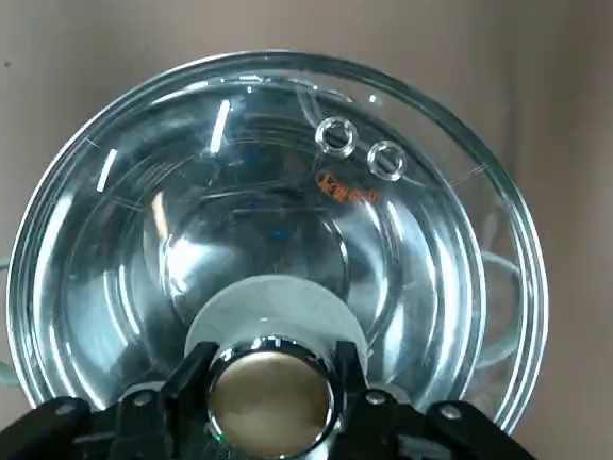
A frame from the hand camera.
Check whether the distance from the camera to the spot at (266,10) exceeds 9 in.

Yep.

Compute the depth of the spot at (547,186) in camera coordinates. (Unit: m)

0.358 m.

